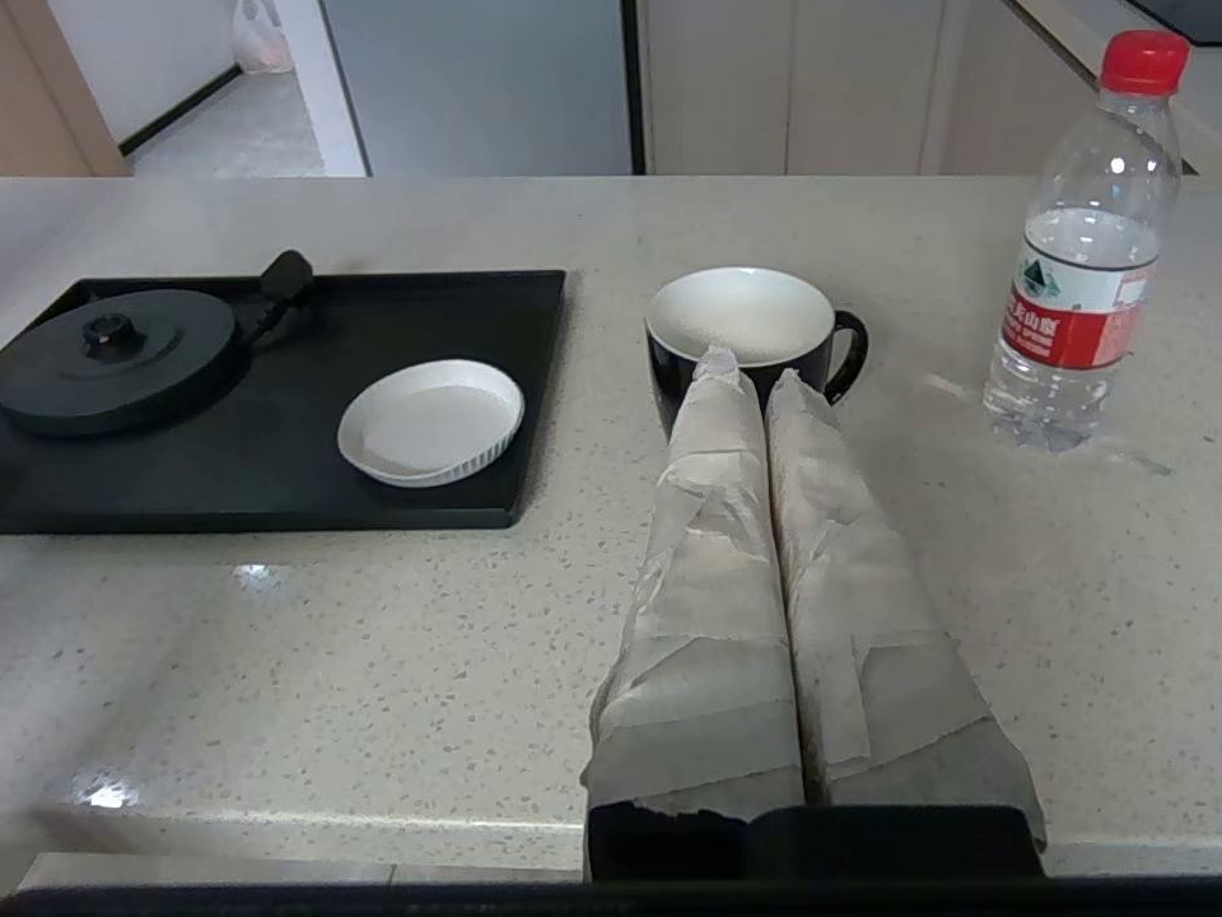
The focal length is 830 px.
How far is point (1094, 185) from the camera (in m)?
0.361
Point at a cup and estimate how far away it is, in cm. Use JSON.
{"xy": [752, 310], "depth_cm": 42.0}
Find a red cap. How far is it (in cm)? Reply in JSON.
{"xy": [1142, 65], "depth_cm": 32.7}
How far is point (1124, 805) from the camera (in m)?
0.313
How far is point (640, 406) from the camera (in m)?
0.483
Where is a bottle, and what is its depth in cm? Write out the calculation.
Pixel: (1109, 186)
Endpoints: (1028, 217), (1156, 256)
Apparent size = √((1156 − 1028)² + (256 − 217)²) = 134 px
Actual size ≈ 5.7 cm
Distance from the camera = focal length × actual size ÷ apparent size = 830 × 5.7 ÷ 134 = 35.3 cm
